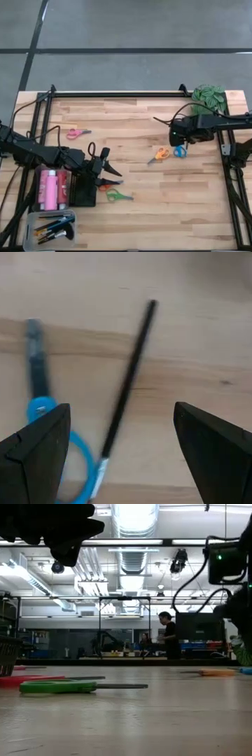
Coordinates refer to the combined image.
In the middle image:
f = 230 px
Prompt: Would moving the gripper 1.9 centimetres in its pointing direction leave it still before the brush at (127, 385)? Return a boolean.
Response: True

